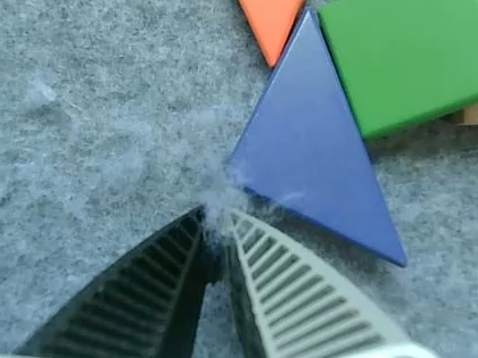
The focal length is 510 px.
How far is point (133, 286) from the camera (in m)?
0.099
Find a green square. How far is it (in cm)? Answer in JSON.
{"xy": [419, 55], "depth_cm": 11.4}
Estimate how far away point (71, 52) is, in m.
0.137
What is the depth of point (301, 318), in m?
0.087
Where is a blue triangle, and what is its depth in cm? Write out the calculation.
Location: (301, 153)
Endpoints: (237, 181), (359, 135)
Apparent size = sqrt((359 - 237)^2 + (181 - 135)^2) = 130 px
Actual size: about 3.1 cm
Distance = focal length * actual size / apparent size = 510 * 3.1 / 130 = 12.2 cm
